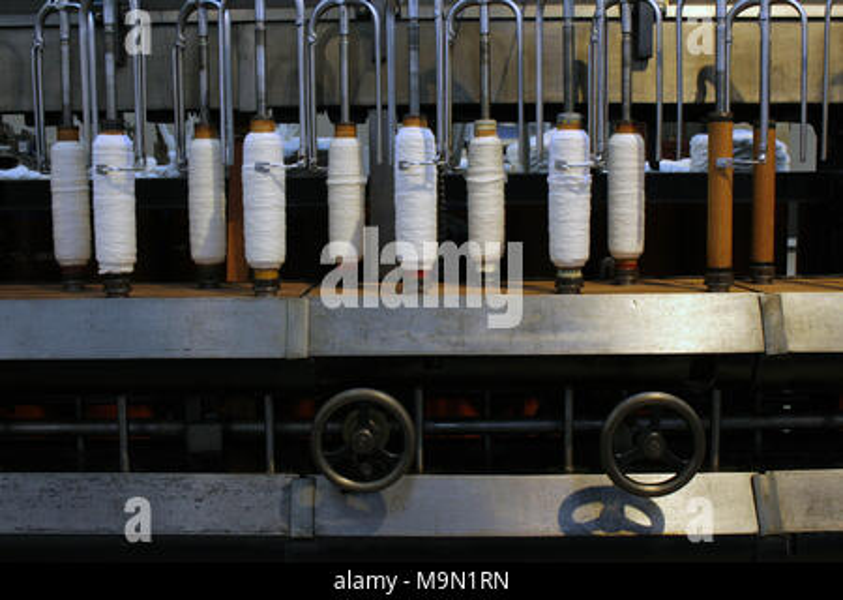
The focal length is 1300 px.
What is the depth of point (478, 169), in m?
2.055
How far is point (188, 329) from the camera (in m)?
1.972
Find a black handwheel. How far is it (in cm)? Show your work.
Position in the image: (649, 443)
Edge pixels: (600, 447), (705, 439)
Size in the image = √((705 − 600)² + (447 − 439)²) = 105 px
True size ≈ 15.8 cm
Distance = focal length × true size / size in the image = 1300 × 15.8 / 105 = 195.6 cm
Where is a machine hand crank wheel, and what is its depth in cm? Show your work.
Position in the image: (362, 439)
Edge pixels: (313, 432), (414, 450)
Size in the image = √((414 − 313)² + (450 − 432)²) = 103 px
True size ≈ 15.6 cm
Distance = focal length × true size / size in the image = 1300 × 15.6 / 103 = 196.9 cm
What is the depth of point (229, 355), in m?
1.969
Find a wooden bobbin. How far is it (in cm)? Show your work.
Position in the image: (720, 205)
Edge pixels: (718, 291), (720, 115)
Size in the image = √((720 − 718)² + (291 − 115)²) = 176 px
True size ≈ 27.5 cm
Distance = focal length × true size / size in the image = 1300 × 27.5 / 176 = 203.1 cm
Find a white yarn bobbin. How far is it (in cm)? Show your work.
Position in the image: (416, 195)
Edge pixels: (414, 119), (416, 270)
Size in the image = √((416 − 414)² + (270 − 119)²) = 151 px
True size ≈ 23.5 cm
Distance = focal length × true size / size in the image = 1300 × 23.5 / 151 = 202.3 cm
